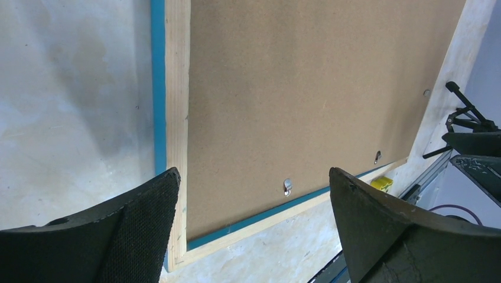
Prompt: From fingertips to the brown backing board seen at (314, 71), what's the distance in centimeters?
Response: approx. 12.3 centimeters

